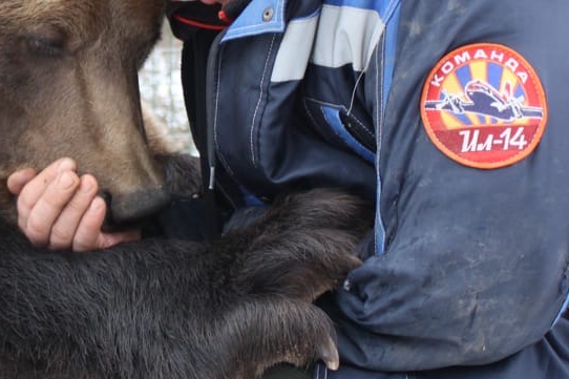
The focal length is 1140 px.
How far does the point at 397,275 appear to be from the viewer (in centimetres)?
214

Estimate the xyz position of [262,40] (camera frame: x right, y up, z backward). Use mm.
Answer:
(-45, 318, -2424)

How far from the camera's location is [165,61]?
8885 millimetres

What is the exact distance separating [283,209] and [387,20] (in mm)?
526

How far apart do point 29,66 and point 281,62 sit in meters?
0.71

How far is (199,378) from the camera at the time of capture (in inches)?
95.8

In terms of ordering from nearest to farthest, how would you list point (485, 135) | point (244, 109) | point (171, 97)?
point (485, 135)
point (244, 109)
point (171, 97)

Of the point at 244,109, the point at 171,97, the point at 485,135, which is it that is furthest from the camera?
the point at 171,97

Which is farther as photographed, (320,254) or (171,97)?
(171,97)

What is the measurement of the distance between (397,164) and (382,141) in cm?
7

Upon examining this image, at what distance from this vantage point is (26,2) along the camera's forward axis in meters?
2.64

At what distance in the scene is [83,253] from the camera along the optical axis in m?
2.61

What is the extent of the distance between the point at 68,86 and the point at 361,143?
0.77m

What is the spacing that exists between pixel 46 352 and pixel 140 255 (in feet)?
0.98

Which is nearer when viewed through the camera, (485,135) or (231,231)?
(485,135)

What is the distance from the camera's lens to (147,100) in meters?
8.03

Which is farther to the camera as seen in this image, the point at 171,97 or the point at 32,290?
the point at 171,97

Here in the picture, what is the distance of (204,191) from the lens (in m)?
2.97

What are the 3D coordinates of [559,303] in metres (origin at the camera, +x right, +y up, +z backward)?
(0.50, -0.21, -2.18)

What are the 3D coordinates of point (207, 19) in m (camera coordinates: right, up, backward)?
(-0.19, 0.43, -2.85)

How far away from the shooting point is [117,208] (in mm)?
2678

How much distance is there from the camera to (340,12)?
92.4 inches

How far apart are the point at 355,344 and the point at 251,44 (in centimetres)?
67
